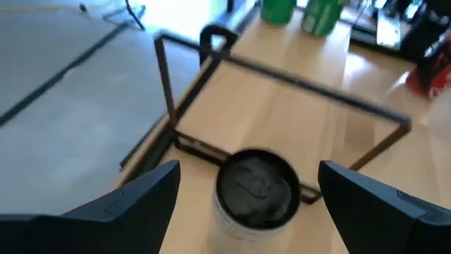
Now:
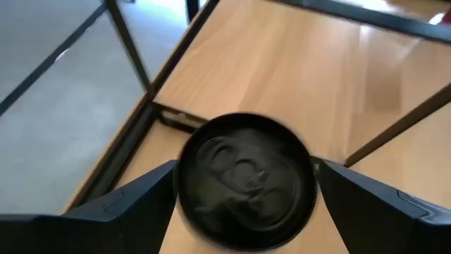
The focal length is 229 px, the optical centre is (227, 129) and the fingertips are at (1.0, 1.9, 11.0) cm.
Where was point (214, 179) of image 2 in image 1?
[240, 186]
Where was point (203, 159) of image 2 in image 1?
[233, 174]
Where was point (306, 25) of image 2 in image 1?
[299, 73]
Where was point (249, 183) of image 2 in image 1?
[260, 191]
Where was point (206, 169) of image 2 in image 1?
[235, 180]
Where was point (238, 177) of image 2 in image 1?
[254, 187]
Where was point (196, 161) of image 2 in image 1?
[229, 175]
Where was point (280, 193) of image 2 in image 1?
[278, 199]
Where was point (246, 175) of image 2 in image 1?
[258, 186]
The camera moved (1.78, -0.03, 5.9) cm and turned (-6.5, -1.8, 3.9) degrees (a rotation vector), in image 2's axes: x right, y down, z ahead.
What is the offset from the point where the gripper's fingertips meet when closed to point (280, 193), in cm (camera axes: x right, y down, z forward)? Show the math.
In image 1: (278, 199)
Lens distortion: small
Corrected for the turn = (278, 199) rotated by (6.5, 1.8, -3.9) degrees = (288, 168)
Shift in y = 168 - 193 = -25 px
Pixels from centre = 168 - 129 = 39 px
Depth = (focal length × move down - pixels from centre × move ahead) / shift = (229 × (-0.03) - 39 × 5.9) / (-25) = (-6.87 - 230.1) / (-25) = -236.97 / (-25) = 9.5 cm
Right of the camera = (x - centre x) × depth / focal length = (280 - 227) × 9.5 / 229 = 2.2 cm
Down from the camera = (y - centre y) × depth / focal length = (193 - 129) × 9.5 / 229 = 2.7 cm
From the fingertips = (right, down, depth) - fingertips = (2.2, 2.7, 9.5) - (1.0, 1.9, 11.0) = (1.2, 0.8, -1.5) cm
Between the fingers? yes
